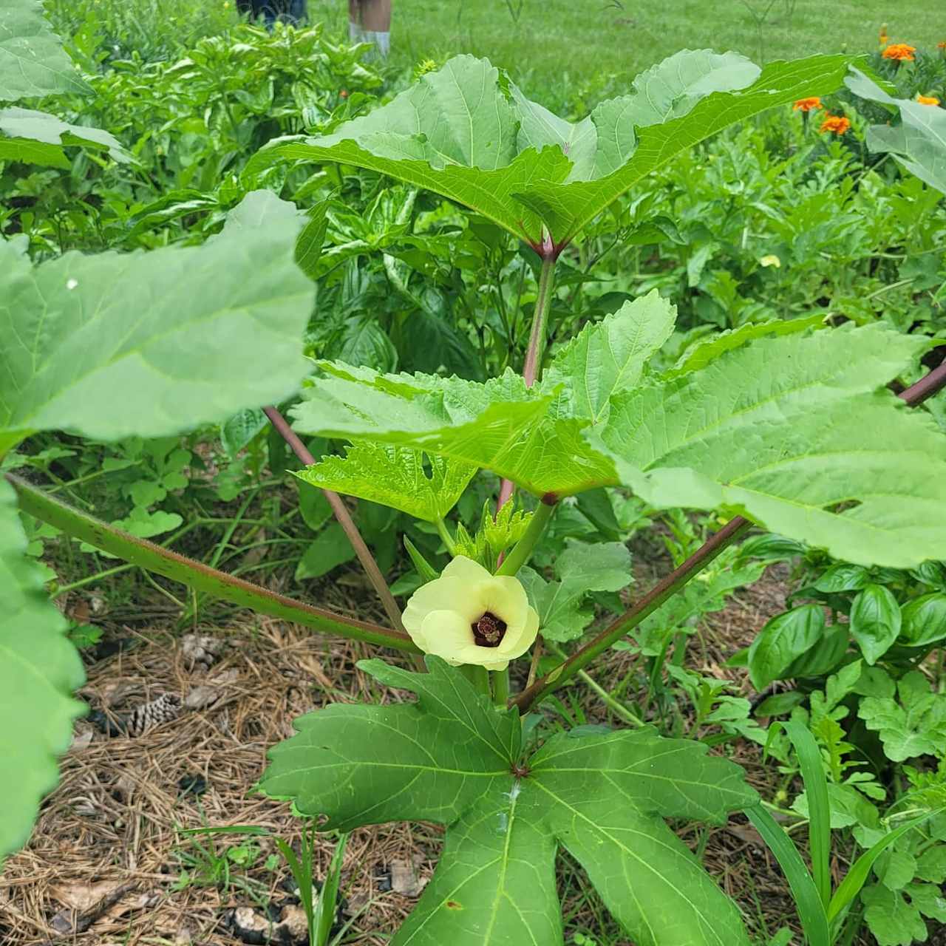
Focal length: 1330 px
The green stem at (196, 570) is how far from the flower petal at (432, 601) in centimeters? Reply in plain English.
Best guess: 11.5cm.
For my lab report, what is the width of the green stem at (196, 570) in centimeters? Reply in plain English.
Somewhere near 1.1cm.
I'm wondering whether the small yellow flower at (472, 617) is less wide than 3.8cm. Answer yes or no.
No.
